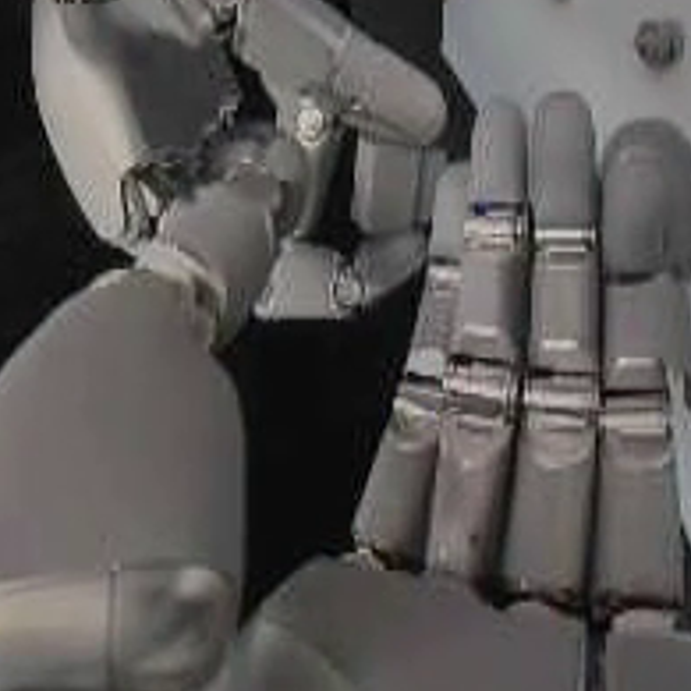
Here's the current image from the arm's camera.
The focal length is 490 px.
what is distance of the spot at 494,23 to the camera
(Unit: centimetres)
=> 27.8
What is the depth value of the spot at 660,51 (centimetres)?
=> 14.3
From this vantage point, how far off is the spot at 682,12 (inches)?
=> 5.3
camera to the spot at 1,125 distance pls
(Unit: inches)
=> 54.3
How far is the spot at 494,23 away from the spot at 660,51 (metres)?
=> 0.159
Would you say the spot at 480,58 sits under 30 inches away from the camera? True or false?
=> true
